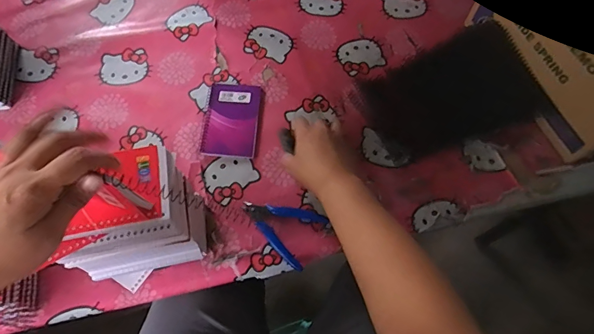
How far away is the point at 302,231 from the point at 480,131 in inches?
12.54

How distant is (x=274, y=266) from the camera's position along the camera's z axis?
0.541 meters

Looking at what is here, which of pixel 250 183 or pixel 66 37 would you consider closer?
pixel 250 183

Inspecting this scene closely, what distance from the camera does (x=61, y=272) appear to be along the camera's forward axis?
1.717ft

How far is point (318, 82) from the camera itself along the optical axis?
0.653 m

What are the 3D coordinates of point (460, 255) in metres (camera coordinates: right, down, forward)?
(0.501, 0.272, 1.207)

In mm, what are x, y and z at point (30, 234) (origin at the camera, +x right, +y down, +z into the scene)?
(-185, 47, 273)

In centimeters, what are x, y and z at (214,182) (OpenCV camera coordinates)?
(-12.2, 2.3, 58.2)

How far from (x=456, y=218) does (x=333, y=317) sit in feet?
0.753

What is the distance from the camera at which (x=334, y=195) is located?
451 mm

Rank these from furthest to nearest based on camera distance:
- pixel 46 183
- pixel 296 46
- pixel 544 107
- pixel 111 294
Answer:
pixel 296 46
pixel 544 107
pixel 111 294
pixel 46 183

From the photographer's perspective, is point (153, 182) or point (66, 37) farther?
point (66, 37)

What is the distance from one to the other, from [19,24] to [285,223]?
596 millimetres

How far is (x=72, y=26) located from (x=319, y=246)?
578 millimetres

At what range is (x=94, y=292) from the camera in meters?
0.522

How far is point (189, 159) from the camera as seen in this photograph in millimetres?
595

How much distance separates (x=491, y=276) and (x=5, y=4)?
1.434 meters

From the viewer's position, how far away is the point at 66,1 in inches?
28.56

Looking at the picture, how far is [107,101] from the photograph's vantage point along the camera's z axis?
64.0 centimetres

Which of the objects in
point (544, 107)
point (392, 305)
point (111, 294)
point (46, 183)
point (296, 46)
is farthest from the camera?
point (296, 46)

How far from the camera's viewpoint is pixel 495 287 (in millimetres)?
1252

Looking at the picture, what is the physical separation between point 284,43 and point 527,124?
42.2 centimetres

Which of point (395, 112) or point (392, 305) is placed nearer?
point (392, 305)
